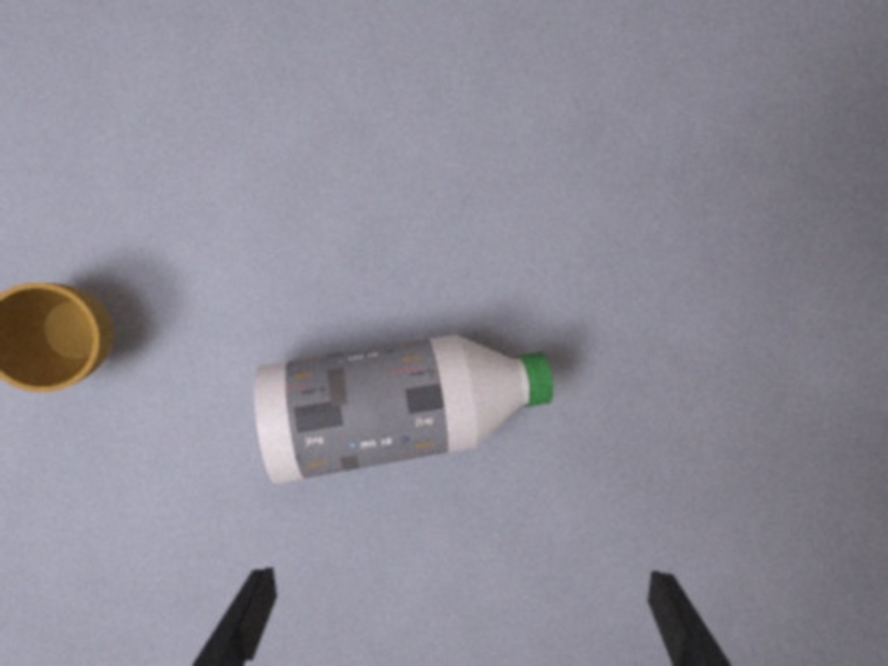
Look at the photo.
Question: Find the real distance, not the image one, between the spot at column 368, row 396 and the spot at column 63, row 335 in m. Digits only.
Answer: 0.177

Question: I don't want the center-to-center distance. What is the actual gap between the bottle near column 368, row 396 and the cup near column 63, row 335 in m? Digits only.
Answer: 0.076

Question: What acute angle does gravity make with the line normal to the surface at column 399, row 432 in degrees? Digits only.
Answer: 16

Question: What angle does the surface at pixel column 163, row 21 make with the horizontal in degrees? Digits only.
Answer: 0

